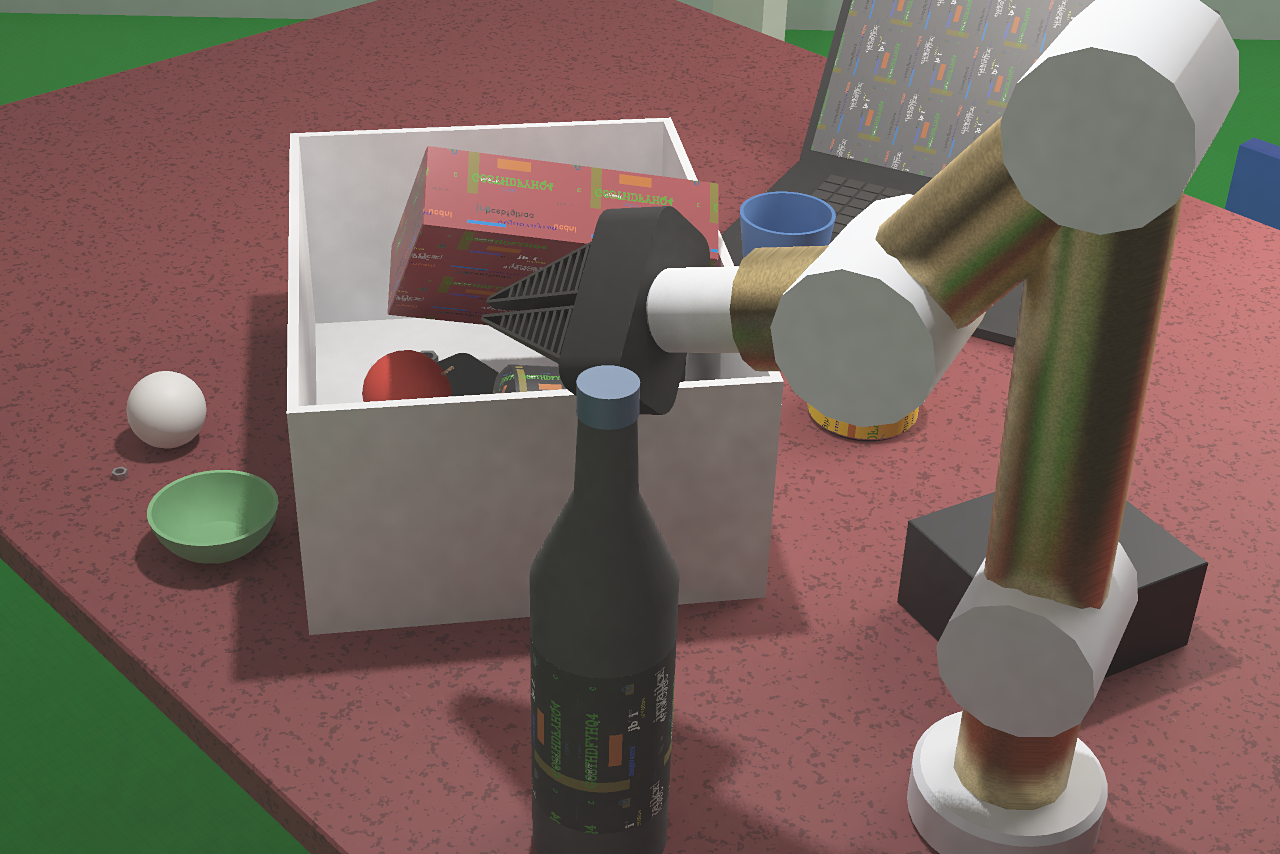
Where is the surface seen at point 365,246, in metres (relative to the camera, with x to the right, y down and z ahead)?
(-0.222, -0.146, 1.418)

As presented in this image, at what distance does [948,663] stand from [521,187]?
0.447 metres

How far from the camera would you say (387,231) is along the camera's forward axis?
1.413 metres

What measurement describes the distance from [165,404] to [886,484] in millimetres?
525

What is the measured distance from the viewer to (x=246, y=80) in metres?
1.877

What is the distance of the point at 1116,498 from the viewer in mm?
861

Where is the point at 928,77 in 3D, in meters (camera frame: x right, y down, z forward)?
(0.276, -0.334, 1.677)

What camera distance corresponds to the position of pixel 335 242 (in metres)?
1.411

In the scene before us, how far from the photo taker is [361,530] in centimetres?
108.9

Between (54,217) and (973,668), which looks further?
(54,217)

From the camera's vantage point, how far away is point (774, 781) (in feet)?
3.376

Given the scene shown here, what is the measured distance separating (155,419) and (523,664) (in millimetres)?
351

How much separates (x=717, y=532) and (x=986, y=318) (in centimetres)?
44.0

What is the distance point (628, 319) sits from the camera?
2.988ft

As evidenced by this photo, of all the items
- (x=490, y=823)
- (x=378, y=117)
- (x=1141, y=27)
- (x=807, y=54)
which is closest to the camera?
(x=1141, y=27)

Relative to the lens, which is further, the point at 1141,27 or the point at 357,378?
the point at 357,378

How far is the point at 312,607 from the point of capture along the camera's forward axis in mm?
1115
